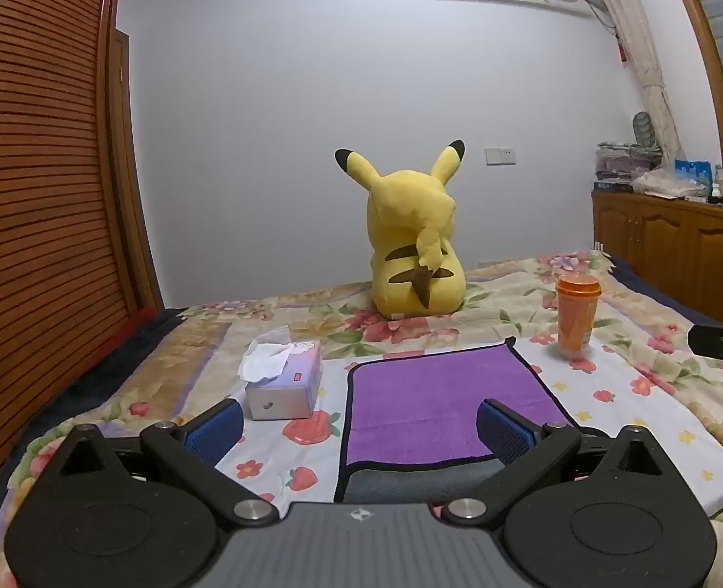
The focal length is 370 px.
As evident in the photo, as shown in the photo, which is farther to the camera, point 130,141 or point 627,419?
point 130,141

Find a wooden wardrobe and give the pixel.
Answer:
[32,215]

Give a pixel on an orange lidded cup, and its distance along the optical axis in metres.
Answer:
(576, 320), 0.507 metres

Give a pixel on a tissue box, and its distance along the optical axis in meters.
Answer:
(286, 381), 0.472 meters

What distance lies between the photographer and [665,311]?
2.163ft

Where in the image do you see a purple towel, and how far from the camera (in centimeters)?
(428, 405), 47.0 centimeters

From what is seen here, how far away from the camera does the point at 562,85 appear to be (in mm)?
1555

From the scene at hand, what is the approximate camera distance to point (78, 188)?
65.1 cm

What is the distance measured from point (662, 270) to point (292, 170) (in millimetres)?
1829

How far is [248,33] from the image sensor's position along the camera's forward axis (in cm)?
147.7

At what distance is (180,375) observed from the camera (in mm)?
633

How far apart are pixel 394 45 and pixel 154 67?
131.6cm

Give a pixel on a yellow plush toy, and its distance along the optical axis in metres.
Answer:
(415, 254), 0.819 metres

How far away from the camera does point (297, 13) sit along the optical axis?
1.46 m

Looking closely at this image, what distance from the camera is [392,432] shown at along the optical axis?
42.1cm

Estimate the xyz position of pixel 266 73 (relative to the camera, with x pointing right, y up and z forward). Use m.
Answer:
(-0.479, 1.124, 1.552)

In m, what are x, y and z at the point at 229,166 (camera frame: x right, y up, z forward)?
(-0.665, 0.652, 1.681)

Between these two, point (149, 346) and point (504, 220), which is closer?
point (149, 346)

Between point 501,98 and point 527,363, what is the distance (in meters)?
1.63

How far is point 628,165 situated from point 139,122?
8.519 feet

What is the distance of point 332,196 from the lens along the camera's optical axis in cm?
173.8

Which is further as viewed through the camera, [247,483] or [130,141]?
[130,141]
